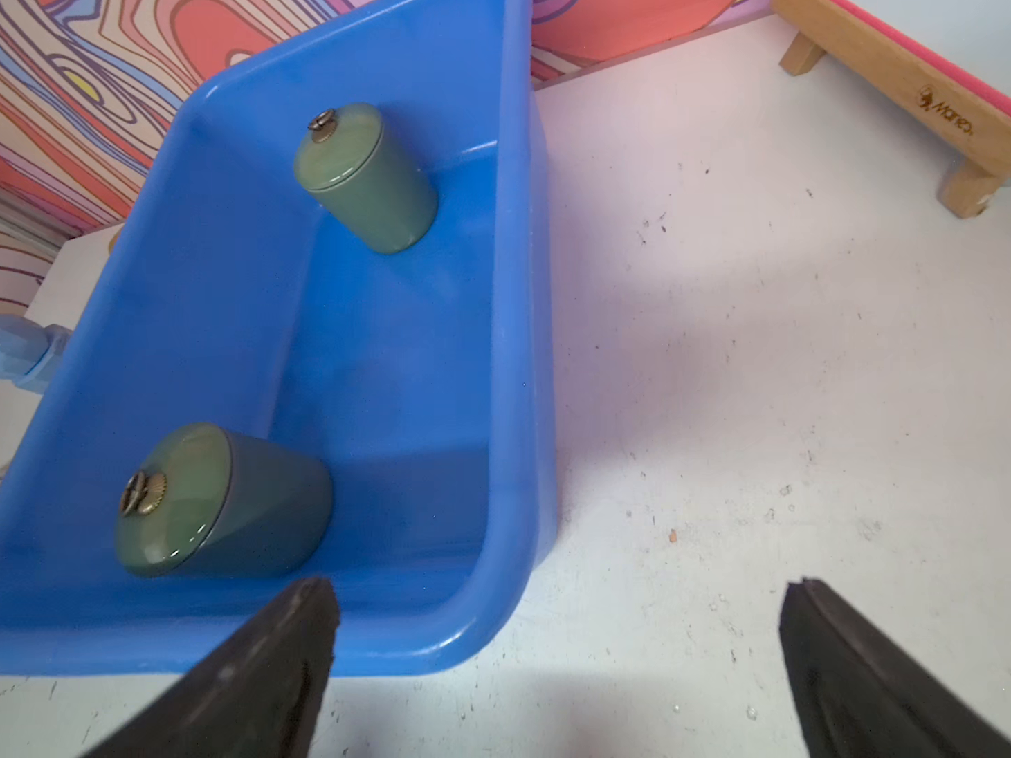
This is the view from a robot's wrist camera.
<question>Planning a pinch grasp on the grey-green canister near x=356, y=168: how wide is it? In cm, please.</question>
<answer>Around 7.4 cm, I'd say.</answer>
<question>What depth does the camera see the grey-green canister near x=356, y=168 at? In cm, please.</question>
<answer>Approximately 34.7 cm.</answer>
